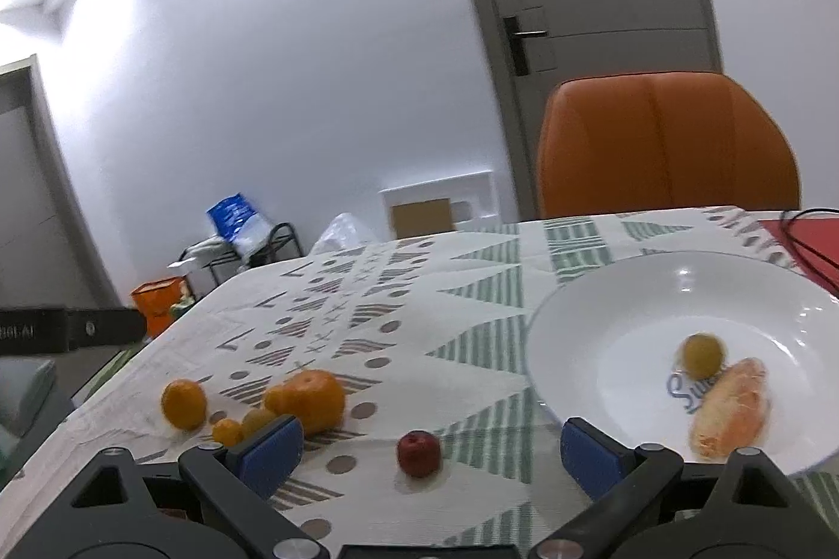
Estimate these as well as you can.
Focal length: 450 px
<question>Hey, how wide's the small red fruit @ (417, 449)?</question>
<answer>about 2.3 cm</answer>
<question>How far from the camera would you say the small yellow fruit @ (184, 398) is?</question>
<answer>about 30.4 cm</answer>
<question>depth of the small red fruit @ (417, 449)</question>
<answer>about 22.5 cm</answer>
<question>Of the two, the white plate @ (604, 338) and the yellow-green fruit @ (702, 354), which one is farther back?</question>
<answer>the white plate</answer>
